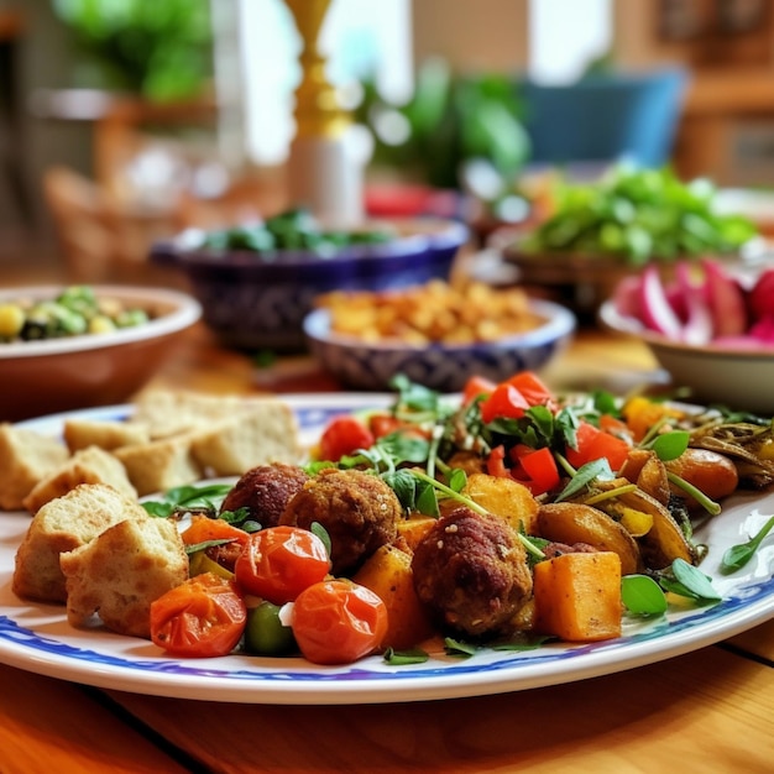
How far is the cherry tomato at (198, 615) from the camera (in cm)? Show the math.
Opposite edges: (149, 617), (246, 617)
Actual span ≈ 2.8 cm
Span in the image = 246 − 149 = 97 px
Focal length ≈ 1290 px
Depth = focal length × actual span / span in the image = 1290 × 2.8 / 97 = 37.2 cm
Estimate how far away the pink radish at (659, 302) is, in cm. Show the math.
Opposite edges: (646, 268), (679, 339)
Actual span ≈ 4.2 cm
Span in the image = √((679 − 646)² + (339 − 268)²) = 78 px
Depth = focal length × actual span / span in the image = 1290 × 4.2 / 78 = 69.5 cm
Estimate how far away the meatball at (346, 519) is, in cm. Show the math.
Opposite edges: (307, 480), (380, 547)
Actual span ≈ 3.0 cm
Span in the image = √((380 − 307)² + (547 − 480)²) = 99 px
Depth = focal length × actual span / span in the image = 1290 × 3.0 / 99 = 39.1 cm
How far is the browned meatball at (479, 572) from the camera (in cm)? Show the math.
Opposite edges: (471, 510), (471, 636)
Actual span ≈ 3.6 cm
Span in the image = 636 − 510 = 126 px
Depth = focal length × actual span / span in the image = 1290 × 3.6 / 126 = 36.9 cm
